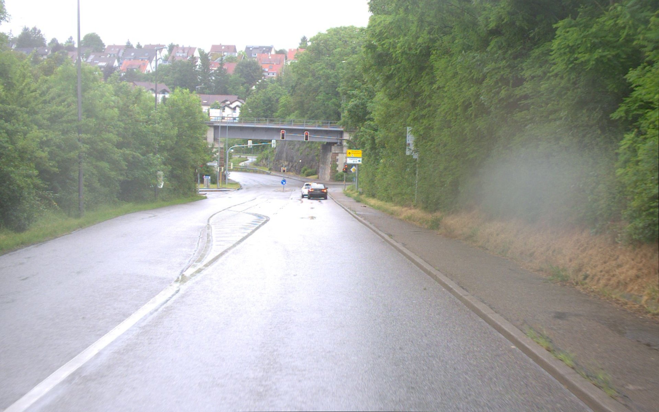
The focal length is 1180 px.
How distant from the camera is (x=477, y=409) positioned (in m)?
7.94

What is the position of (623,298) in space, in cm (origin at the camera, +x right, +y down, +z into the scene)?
(400, 130, 1590)

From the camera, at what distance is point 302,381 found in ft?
29.6

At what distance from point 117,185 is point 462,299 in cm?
4918

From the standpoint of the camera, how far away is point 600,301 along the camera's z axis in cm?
1550

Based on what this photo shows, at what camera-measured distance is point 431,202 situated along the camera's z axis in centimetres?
5063

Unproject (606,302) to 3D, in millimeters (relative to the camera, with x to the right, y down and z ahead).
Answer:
(3723, 1330, 15691)

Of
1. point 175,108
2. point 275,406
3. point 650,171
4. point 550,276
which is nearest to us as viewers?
point 275,406

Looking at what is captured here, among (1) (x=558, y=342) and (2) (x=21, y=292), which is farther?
(2) (x=21, y=292)

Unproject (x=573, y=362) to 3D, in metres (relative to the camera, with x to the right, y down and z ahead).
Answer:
(1.96, 1.27, 9.37)

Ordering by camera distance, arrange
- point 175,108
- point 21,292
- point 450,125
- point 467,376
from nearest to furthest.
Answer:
1. point 467,376
2. point 21,292
3. point 450,125
4. point 175,108

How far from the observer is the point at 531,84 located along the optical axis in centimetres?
3105

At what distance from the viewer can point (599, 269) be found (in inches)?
722

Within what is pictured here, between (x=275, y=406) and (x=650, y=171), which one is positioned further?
(x=650, y=171)

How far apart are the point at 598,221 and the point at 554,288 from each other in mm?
3119

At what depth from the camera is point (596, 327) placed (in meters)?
12.7

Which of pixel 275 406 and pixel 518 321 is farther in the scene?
pixel 518 321

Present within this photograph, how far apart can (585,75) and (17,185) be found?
1803cm

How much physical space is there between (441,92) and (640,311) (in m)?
30.5

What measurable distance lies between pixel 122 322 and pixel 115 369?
3.15 m

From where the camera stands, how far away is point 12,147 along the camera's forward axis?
3306 centimetres

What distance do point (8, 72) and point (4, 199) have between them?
12456mm

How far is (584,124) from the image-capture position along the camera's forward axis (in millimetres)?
23794
